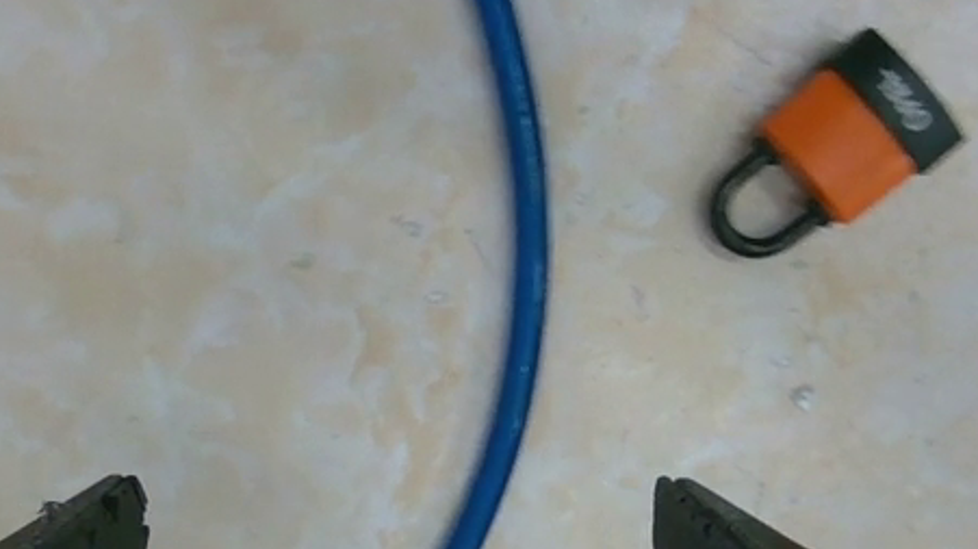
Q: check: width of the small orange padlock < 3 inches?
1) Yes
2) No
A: 1)
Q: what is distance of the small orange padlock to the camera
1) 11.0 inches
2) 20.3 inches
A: 1)
